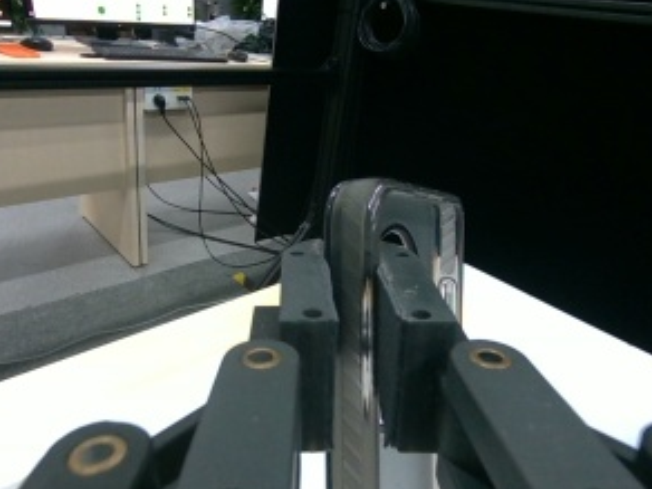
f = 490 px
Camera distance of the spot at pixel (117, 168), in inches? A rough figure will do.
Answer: 63in
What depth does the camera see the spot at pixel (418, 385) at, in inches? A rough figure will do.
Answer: 3in
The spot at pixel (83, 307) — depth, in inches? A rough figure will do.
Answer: 61in
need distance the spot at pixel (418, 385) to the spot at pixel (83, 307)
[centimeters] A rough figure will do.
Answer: 169cm
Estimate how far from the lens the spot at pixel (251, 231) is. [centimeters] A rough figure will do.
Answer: 219cm
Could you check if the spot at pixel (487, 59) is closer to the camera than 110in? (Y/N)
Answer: Y
